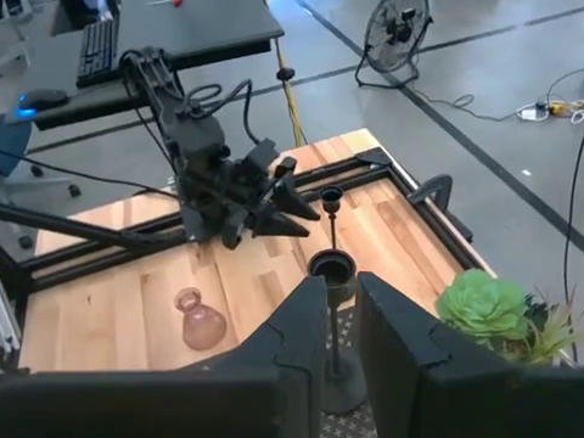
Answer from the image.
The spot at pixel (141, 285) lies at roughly 705 mm from the camera.
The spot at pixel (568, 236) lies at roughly 1672 mm from the camera.
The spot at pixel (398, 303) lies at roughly 83 mm from the camera.
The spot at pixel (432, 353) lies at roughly 62 mm from the camera.
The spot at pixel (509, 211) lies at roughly 1811 mm from the camera.
